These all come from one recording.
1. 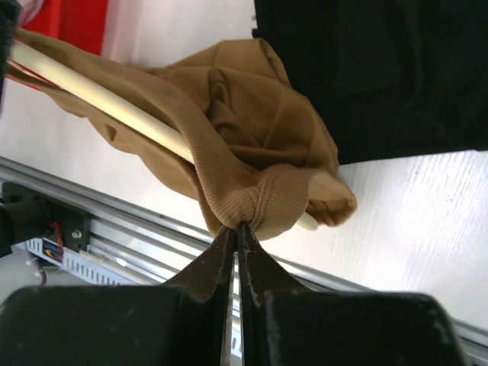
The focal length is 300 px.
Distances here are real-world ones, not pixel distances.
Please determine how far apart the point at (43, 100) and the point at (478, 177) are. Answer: 567 millimeters
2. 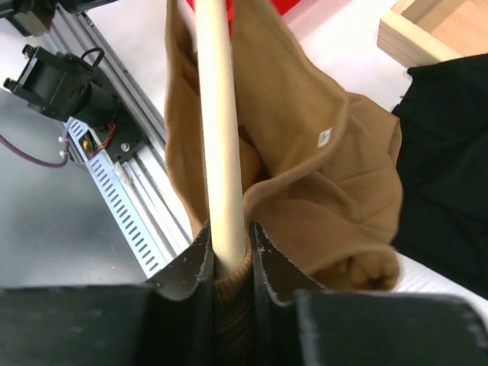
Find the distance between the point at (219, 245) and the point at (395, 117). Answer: 312 millimeters
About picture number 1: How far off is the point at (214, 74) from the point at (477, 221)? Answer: 293 millimeters
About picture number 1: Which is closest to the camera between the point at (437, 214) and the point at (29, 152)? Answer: the point at (437, 214)
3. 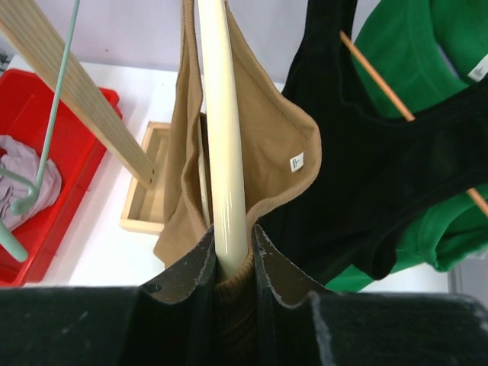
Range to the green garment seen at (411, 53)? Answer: 291 millimeters
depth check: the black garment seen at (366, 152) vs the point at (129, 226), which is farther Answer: the point at (129, 226)
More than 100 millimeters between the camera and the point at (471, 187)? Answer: yes
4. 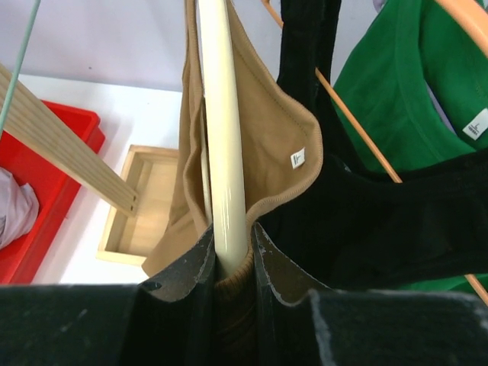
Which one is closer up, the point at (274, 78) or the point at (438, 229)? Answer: the point at (438, 229)
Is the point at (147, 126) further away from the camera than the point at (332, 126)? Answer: yes
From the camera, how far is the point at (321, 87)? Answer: 244 millimeters
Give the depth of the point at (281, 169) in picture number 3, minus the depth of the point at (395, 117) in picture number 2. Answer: -142 millimeters
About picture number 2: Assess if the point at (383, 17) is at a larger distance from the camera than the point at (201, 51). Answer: yes
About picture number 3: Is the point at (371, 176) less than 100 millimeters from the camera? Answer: no
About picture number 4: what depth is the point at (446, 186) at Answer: 172 millimeters
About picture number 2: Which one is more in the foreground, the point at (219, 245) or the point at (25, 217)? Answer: the point at (219, 245)
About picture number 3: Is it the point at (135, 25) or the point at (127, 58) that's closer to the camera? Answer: the point at (135, 25)
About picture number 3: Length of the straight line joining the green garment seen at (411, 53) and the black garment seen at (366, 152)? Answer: 107 millimeters
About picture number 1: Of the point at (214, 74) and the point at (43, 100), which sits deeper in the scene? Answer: the point at (43, 100)
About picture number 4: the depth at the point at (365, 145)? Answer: 261 millimeters
